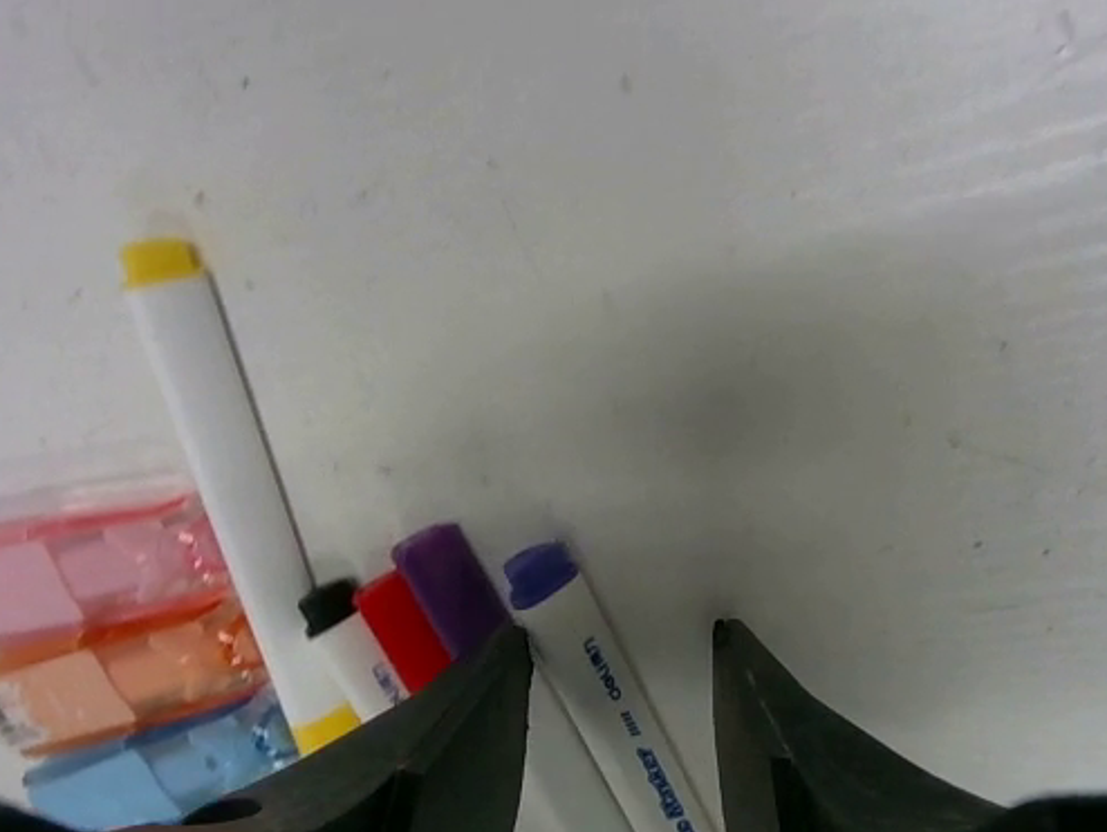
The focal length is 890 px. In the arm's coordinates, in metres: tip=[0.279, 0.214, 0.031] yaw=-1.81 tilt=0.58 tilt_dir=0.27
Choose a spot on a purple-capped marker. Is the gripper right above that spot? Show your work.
Purple-capped marker: pixel (435, 559)
Where the gripper would land: (626, 633)
Offset right in the picture ≈ -0.034 m
Offset up in the picture ≈ 0.010 m
Picture right, in the arm's axes = (cos(yaw), sin(yaw)) = (cos(-1.81), sin(-1.81)) = (-0.237, -0.972)
Picture up, in the arm's axes = (-sin(yaw), cos(yaw)) = (0.972, -0.237)
Move = offset right × picture right + offset up × picture up = -0.034 × (-0.237, -0.972) + 0.010 × (0.972, -0.237) = (0.018, 0.031) m
New position = tip + move = (0.279, 0.214) + (0.018, 0.031) = (0.297, 0.245) m
Distance to move = √(0.018² + 0.031²) = 0.036 m
Lined up (within 0.02 m)? 0.036 ≥ 0.02, so no
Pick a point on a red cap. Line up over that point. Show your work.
Red cap: pixel (391, 611)
Where the gripper would land: (626, 633)
Offset right in the picture ≈ -0.042 m
Offset up in the picture ≈ 0.001 m
Picture right, in the arm's axes = (cos(yaw), sin(yaw)) = (cos(-1.81), sin(-1.81)) = (-0.237, -0.972)
Picture up, in the arm's axes = (-sin(yaw), cos(yaw)) = (0.972, -0.237)
Move = offset right × picture right + offset up × picture up = -0.042 × (-0.237, -0.972) + 0.001 × (0.972, -0.237) = (0.011, 0.041) m
New position = tip + move = (0.279, 0.214) + (0.011, 0.041) = (0.290, 0.255) m
Distance to move = √(0.011² + 0.041²) = 0.042 m
Lined up before the move (within 0.02 m)? 0.042 ≥ 0.02, so no
